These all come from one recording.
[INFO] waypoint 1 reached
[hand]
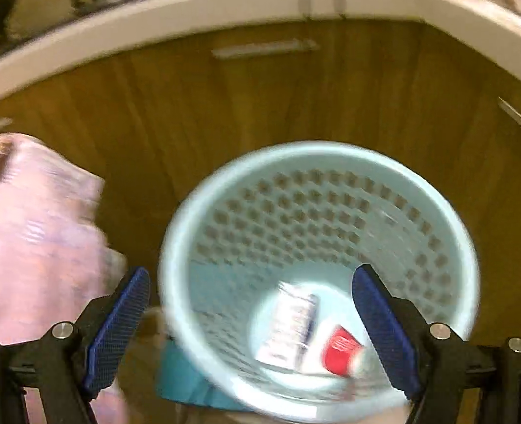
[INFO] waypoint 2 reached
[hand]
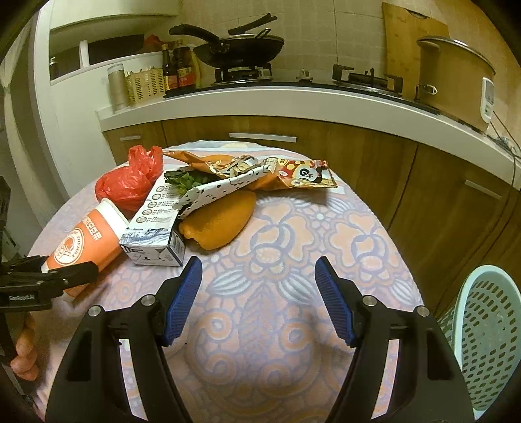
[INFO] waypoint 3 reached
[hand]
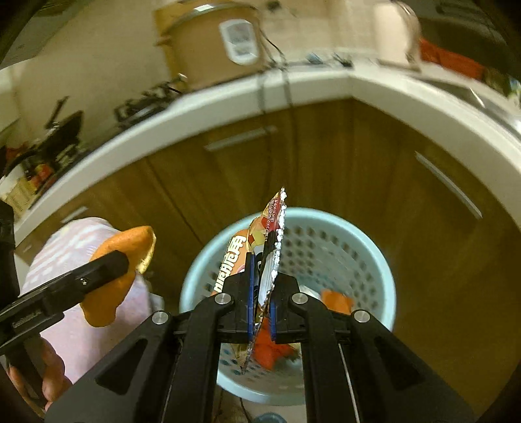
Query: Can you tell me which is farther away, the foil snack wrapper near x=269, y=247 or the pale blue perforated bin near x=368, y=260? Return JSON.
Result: {"value": "pale blue perforated bin"}
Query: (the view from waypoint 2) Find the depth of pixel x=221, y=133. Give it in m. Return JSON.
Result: {"value_m": 0.409}
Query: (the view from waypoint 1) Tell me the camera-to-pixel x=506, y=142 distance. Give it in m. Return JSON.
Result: {"value_m": 0.264}
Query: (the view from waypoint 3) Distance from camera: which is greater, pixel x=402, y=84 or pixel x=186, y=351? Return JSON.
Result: {"value": "pixel x=402, y=84"}
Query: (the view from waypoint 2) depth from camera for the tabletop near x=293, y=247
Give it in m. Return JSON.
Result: {"value_m": 0.180}
